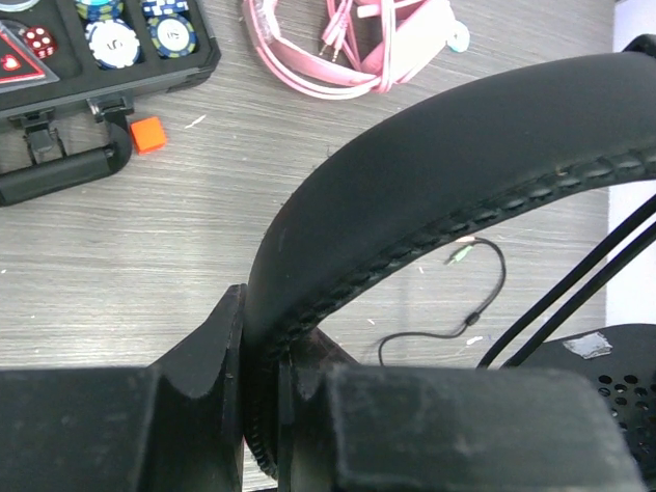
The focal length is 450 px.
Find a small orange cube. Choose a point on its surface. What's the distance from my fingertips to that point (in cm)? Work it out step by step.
Where the fingertips would meet: pixel (259, 299), depth ≈ 14.9 cm
Small orange cube: pixel (148, 134), depth ≈ 40.4 cm
Forward = object depth - fingertip depth = 40.4 - 14.9 = 25.5 cm
Right of the fingertips ≈ -10.4 cm
Down from the fingertips ≈ -11.8 cm
Distance = √(forward² + right² + down²) = √(25.5² + (-10.4)² + (-11.8)²) = 30.0 cm
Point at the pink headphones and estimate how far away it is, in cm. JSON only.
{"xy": [430, 29], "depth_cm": 44.5}
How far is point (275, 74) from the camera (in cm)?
46.2
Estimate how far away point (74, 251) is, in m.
0.40
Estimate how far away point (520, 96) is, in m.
0.07
